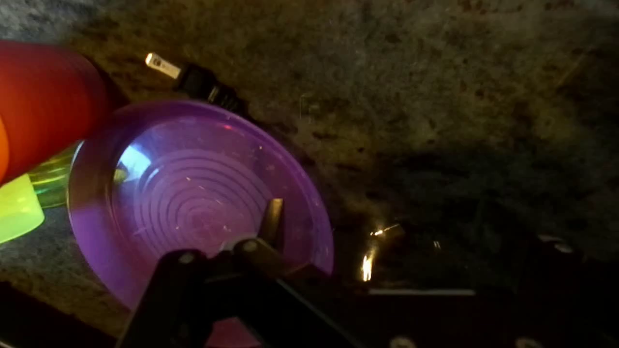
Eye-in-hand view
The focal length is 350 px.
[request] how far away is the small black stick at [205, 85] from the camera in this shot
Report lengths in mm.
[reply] approx. 208mm
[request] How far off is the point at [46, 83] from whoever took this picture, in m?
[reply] approx. 0.184m
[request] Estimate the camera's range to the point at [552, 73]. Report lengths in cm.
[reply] approx. 19.4cm
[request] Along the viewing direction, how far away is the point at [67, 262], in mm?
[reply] approx. 294mm
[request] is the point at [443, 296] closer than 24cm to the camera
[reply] yes
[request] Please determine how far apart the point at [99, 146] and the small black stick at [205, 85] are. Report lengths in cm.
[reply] approx. 8.7cm
